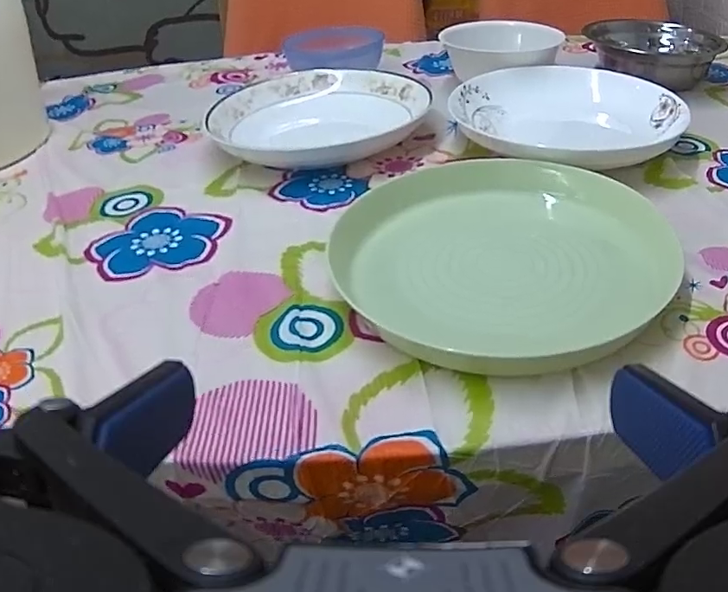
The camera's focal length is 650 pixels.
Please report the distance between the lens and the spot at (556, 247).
Close to 33.9 cm.
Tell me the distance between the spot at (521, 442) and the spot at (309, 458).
Approximately 8.0 cm.
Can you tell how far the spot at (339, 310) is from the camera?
Around 31.4 cm.
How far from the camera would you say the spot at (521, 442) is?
About 23.7 cm.
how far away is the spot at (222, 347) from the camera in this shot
The spot at (222, 347) sits about 29.9 cm away.
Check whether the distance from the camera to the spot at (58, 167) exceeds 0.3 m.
yes
